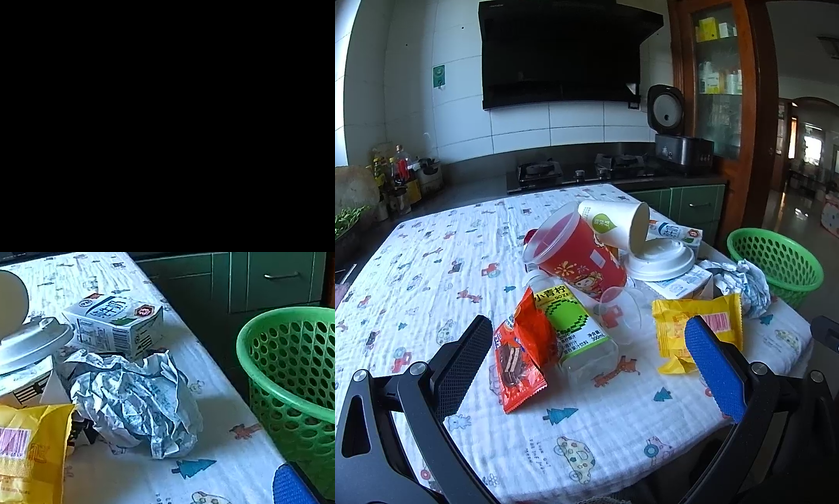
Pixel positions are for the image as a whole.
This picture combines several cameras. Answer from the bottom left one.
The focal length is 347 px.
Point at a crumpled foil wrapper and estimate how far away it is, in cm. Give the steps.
Pixel: (138, 405)
Edges: (75, 405), (197, 406)
Size in the image = √((197 − 75)² + (406 − 405)²) = 122 px
Physical size ≈ 8.8 cm
Depth = focal length × physical size ÷ size in the image = 347 × 8.8 ÷ 122 = 25.0 cm
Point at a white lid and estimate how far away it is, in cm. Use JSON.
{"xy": [25, 343], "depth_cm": 27.3}
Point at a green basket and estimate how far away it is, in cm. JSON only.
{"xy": [329, 386], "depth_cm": 51.8}
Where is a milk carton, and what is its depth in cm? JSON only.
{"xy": [116, 324], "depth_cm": 37.2}
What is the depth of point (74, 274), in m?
0.669
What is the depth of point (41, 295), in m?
0.588
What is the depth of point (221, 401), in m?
0.303
